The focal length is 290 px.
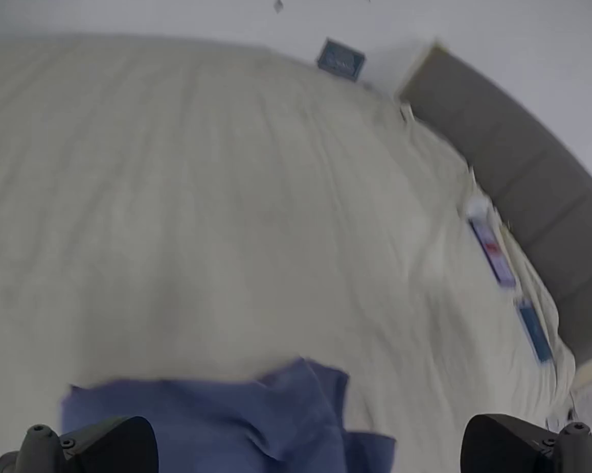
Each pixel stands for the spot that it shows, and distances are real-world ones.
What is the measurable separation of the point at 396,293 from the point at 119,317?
1.058 feet

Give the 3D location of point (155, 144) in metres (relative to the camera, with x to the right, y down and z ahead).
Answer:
(-0.189, -0.128, 0.354)

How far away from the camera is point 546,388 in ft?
1.216

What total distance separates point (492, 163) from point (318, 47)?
734 millimetres

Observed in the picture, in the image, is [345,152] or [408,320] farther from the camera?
[345,152]

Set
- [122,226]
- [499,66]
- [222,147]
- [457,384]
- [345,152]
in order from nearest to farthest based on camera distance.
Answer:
[122,226] → [457,384] → [222,147] → [345,152] → [499,66]

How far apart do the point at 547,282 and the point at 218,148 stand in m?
0.751

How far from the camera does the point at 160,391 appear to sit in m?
0.182

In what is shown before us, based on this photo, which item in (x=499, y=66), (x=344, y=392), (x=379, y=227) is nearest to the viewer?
(x=344, y=392)

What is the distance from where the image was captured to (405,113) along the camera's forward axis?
2.992 feet

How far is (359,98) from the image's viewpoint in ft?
2.799

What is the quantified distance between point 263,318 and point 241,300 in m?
0.028

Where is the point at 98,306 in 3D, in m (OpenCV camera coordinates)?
(-0.171, 0.054, 0.208)

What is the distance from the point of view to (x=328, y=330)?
11.33 inches

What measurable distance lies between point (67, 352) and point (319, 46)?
1155mm

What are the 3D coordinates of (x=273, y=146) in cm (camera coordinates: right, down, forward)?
(-3.7, -14.7, 45.9)

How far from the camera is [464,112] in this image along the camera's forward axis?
79.3cm

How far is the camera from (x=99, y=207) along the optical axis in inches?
10.44

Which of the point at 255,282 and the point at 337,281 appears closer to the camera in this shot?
the point at 255,282

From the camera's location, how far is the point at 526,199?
0.592 m

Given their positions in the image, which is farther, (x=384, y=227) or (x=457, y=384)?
(x=384, y=227)

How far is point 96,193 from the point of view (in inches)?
10.74

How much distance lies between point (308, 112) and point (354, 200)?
268 millimetres
